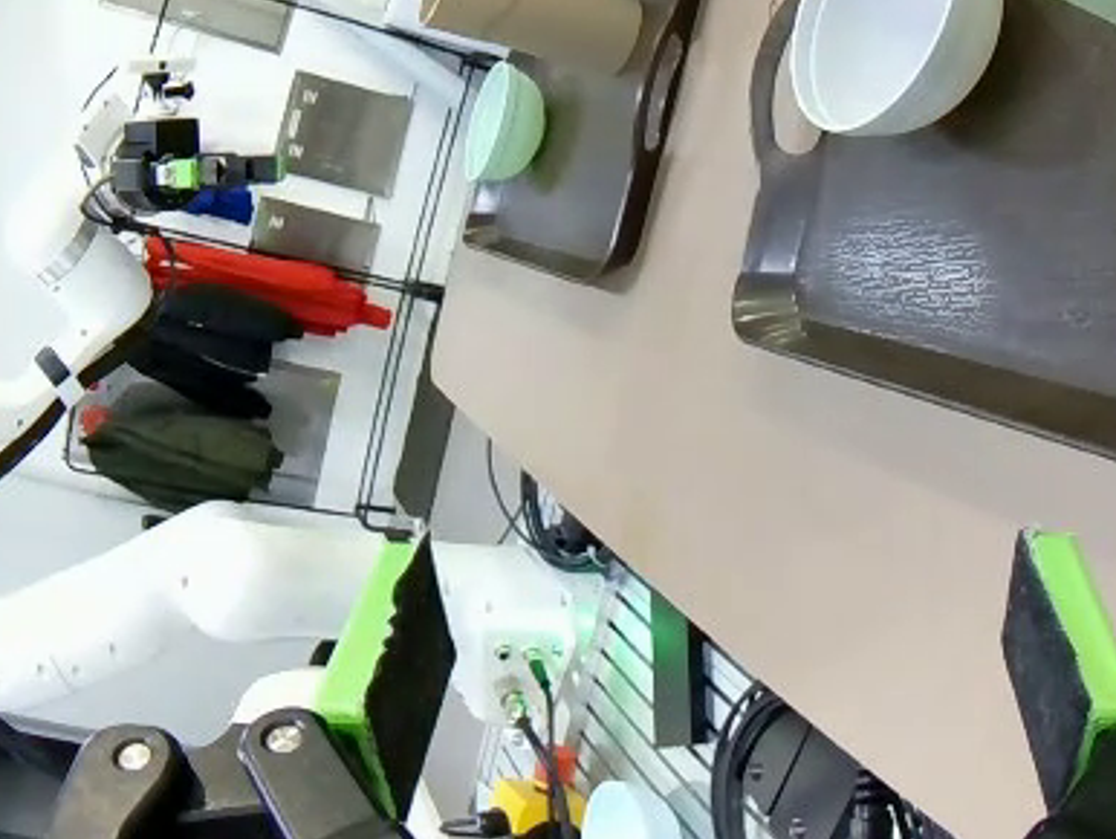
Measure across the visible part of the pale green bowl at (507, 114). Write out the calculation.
Real size: about 10.1 cm
Edges: (491, 182), (522, 73)
Size in pixels = sqrt((522 - 491)^2 + (182 - 73)^2) = 113 px
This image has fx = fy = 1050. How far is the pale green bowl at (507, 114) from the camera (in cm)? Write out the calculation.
Distance from the camera = focal length * real size / size in pixels = 1050 * 10.1 / 113 = 93.8 cm
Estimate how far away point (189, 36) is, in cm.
380.2
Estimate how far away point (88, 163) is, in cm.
87.5
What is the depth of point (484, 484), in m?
3.472
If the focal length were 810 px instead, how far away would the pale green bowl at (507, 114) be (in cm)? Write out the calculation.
Distance from the camera = focal length * real size / size in pixels = 810 * 10.1 / 113 = 72.4 cm
